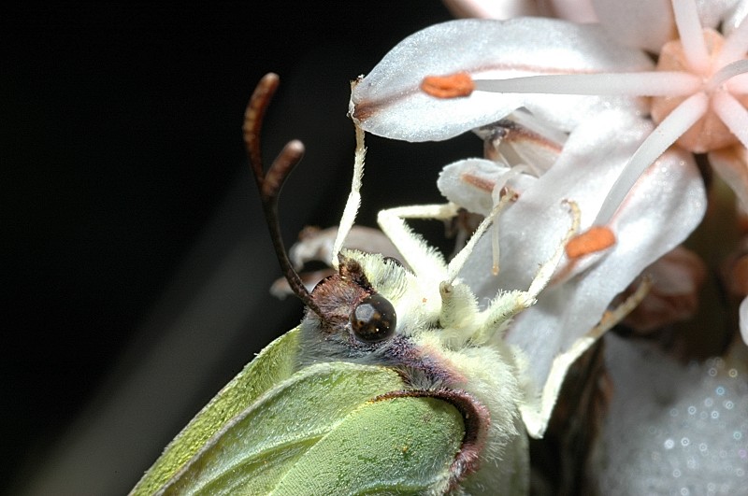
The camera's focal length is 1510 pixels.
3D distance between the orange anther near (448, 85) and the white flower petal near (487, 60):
0.1 in.
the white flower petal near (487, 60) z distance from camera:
2.2 in.
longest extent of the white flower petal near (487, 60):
0.4 in.
